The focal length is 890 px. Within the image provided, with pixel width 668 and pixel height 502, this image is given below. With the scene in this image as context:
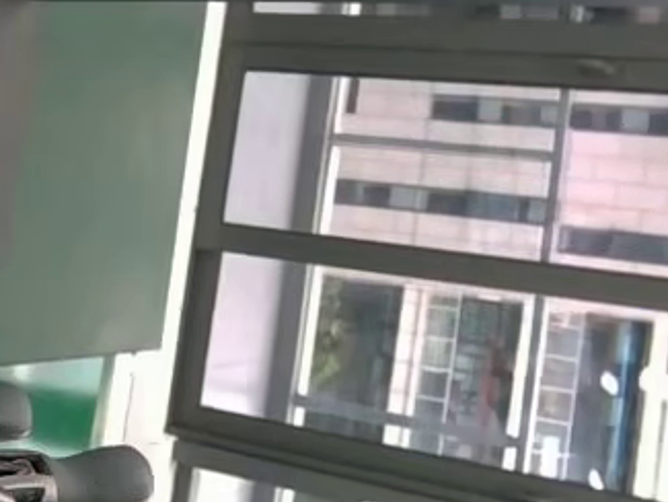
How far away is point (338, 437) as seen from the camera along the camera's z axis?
7.185 feet

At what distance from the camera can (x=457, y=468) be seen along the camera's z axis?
211.0 cm

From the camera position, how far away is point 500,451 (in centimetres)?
210.9

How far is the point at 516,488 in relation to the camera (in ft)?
6.800

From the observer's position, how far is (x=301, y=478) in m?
2.193

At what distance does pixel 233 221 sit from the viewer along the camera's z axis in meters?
2.353

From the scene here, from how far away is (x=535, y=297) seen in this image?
7.022ft
